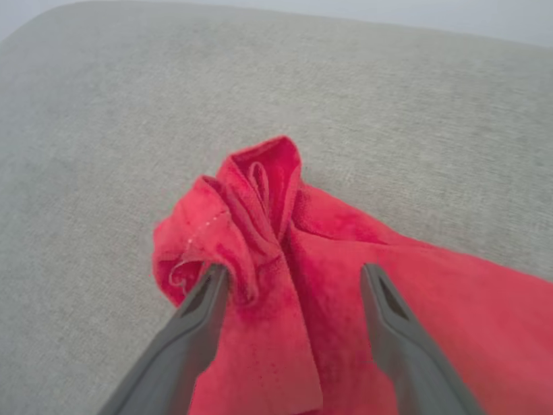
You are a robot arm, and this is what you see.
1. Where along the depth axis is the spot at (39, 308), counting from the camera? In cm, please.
22.1
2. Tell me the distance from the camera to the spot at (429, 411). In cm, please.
5.8
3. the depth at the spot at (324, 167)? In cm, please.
21.8
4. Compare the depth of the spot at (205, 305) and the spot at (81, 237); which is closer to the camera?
spot at (205, 305)
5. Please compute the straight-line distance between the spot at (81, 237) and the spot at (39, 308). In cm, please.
5.4
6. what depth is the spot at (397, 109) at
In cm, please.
23.4
